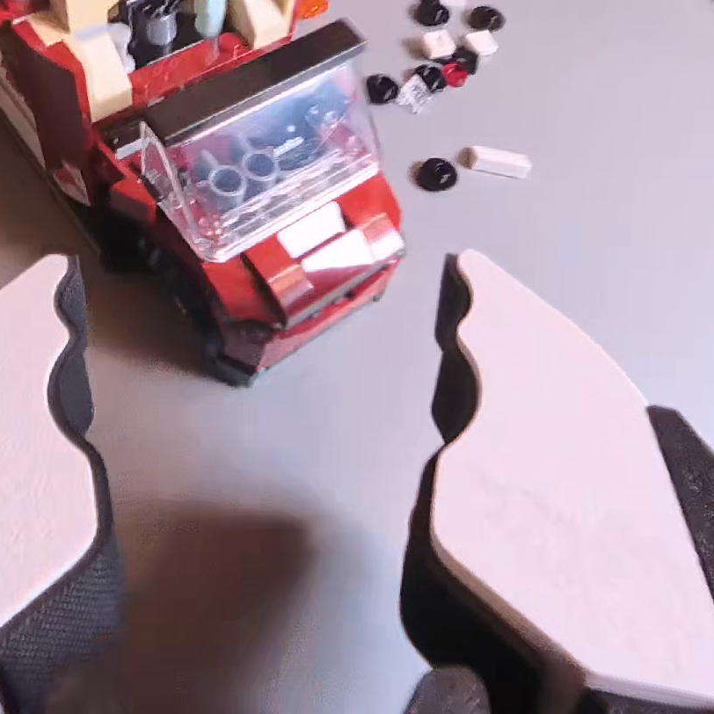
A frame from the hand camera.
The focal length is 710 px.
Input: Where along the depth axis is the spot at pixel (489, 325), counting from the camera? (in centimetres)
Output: 10.8
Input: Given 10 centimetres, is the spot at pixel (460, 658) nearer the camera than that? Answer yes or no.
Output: Yes
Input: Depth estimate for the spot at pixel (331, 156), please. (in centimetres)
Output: 14.5
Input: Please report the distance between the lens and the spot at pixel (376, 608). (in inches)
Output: 6.3
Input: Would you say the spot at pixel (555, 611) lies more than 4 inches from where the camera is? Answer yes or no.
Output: No
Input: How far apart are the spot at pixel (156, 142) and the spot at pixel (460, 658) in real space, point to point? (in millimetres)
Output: 96
